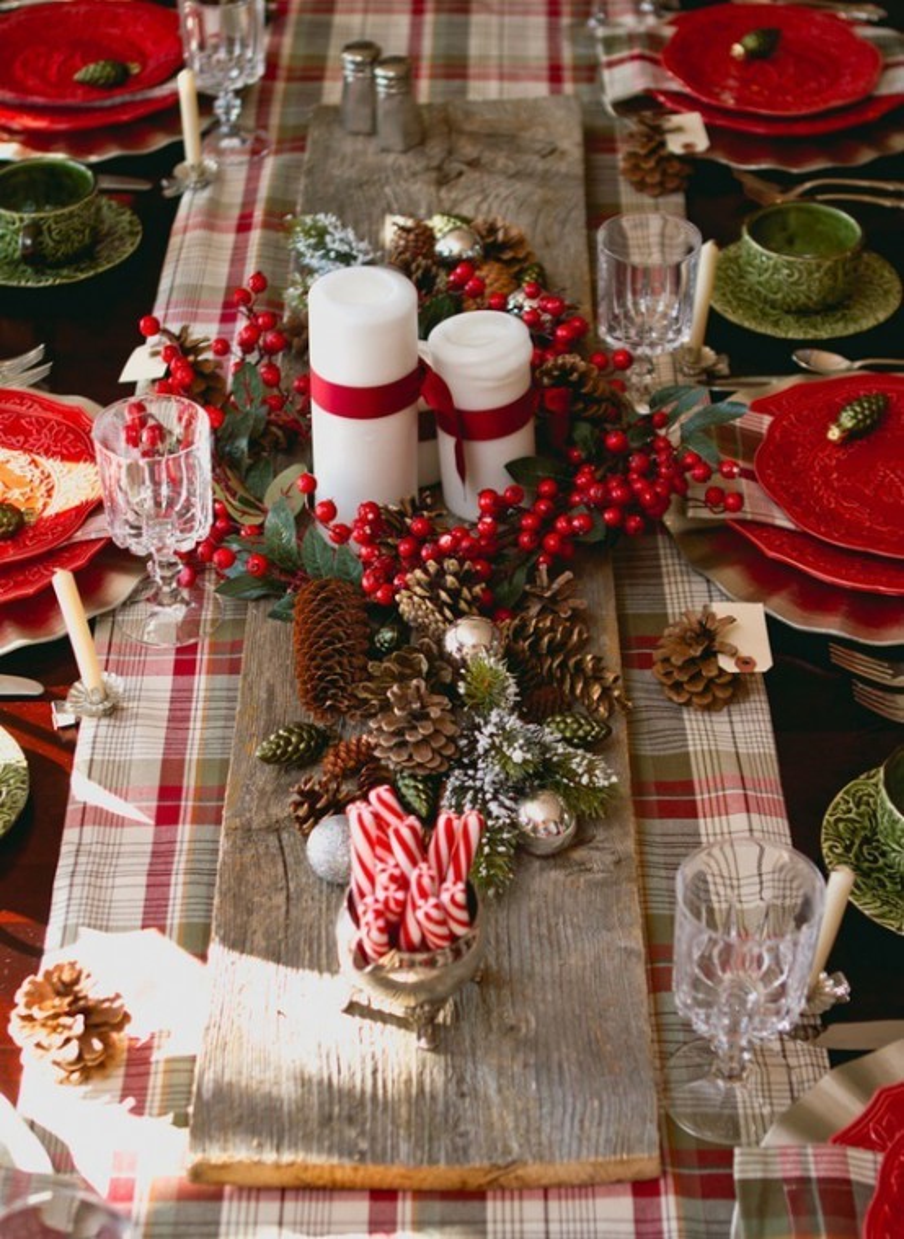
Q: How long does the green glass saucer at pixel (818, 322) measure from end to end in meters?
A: 0.16 metres
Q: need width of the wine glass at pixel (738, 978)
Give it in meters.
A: 0.08 metres
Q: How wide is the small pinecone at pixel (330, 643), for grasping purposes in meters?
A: 0.05 metres
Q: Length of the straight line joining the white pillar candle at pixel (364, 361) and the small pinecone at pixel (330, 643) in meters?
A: 0.20 metres
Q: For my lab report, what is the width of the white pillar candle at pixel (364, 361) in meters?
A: 0.07 metres
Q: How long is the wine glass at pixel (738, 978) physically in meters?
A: 0.18 metres
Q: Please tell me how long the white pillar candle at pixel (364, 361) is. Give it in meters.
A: 0.17 metres
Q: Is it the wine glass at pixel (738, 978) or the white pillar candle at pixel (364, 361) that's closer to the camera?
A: the wine glass
